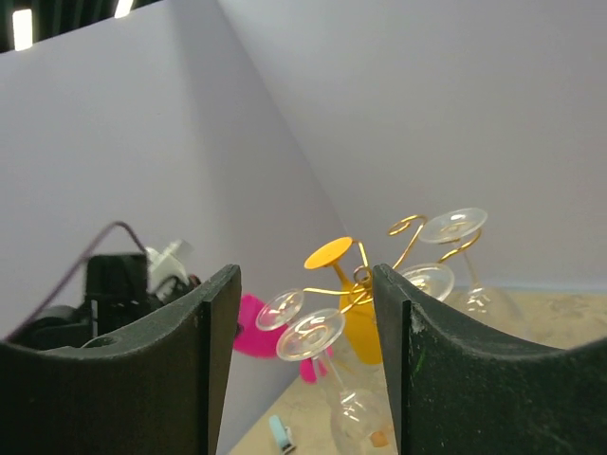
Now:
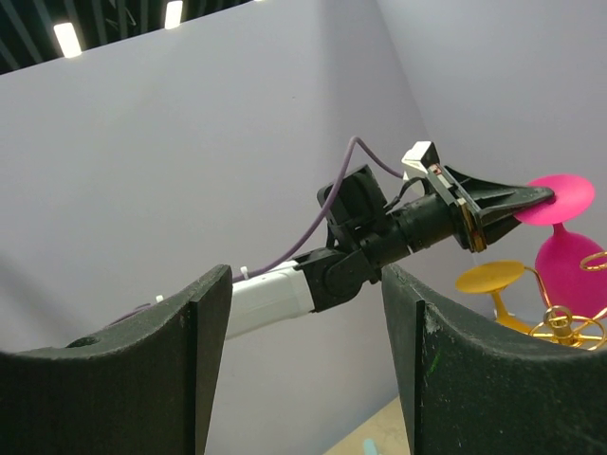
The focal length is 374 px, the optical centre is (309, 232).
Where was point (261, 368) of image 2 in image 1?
hidden
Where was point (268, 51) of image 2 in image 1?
[133, 68]
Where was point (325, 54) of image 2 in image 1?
[191, 68]
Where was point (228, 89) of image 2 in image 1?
[94, 107]
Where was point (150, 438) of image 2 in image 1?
on the gripper
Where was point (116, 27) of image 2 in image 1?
out of view
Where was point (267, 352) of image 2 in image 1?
hidden
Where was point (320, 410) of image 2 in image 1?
[229, 401]
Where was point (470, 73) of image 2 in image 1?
[322, 80]
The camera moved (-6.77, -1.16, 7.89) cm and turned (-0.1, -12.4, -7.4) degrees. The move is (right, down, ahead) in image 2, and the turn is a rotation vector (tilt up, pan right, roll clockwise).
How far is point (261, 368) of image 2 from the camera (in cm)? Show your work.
Match in image 1: hidden, so can't triangulate
Estimated depth ≈ 76.2 cm
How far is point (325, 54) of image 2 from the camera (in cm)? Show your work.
Match in image 1: (191, 68)
Lens distortion: small
Corrected for the turn = (191, 68) rotated by (0.1, 12.4, 7.4) degrees = (296, 65)
Shift in x = 296 - 325 = -29 px
Pixels from centre = 296 - 309 = -13 px
Depth = (focal length * move right - pixels from centre * move ahead) / shift = (374 * (-6.77) - (-13) * 7.89) / (-29) = (-2531.98 - (-102.57)) / (-29) = -2429.41 / (-29) = 83.8 cm
